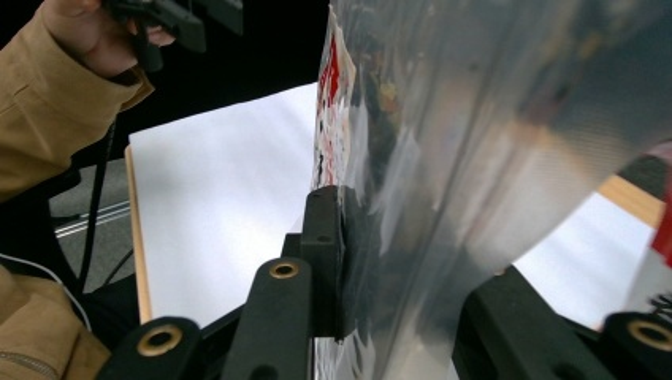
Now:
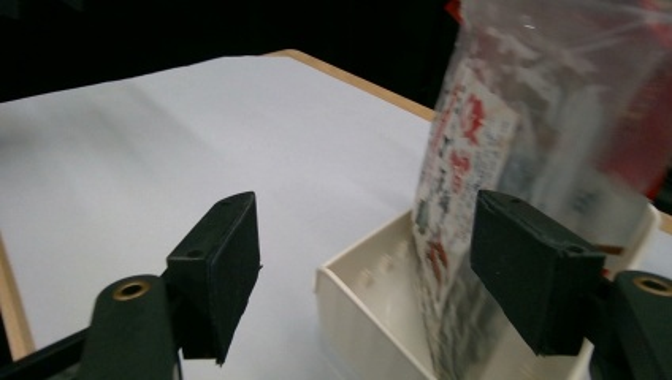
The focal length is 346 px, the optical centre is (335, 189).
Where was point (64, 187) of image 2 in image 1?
[199, 230]
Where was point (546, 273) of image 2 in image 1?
on the gripper
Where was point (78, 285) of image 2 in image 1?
hidden
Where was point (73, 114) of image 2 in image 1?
[212, 142]
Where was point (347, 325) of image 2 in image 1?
out of view
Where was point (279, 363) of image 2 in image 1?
out of view
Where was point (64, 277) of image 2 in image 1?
hidden
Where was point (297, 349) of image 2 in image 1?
out of view
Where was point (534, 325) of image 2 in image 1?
on the gripper
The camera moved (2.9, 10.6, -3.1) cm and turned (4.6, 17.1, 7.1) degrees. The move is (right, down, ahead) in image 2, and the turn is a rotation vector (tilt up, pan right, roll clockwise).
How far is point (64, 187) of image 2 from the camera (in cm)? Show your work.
Match in image 1: (199, 230)
Lens distortion: small
With the camera's turn undone = (199, 230) rotated by (-4.6, -17.1, -7.1) degrees = (66, 297)
Shift in y = 297 - 187 = 110 px
Pixels from centre = 297 - 189 = 108 px
Depth = (focal length × move down - pixels from centre × move ahead) / shift = (346 × 10.6 - 108 × (-3.1)) / 110 = (3667.6 - (-334.8)) / 110 = 4002.4 / 110 = 36.4 cm
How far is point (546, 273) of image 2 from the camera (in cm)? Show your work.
Match in image 1: it moves with the camera, so can't triangulate
Depth ≈ 6.9 cm
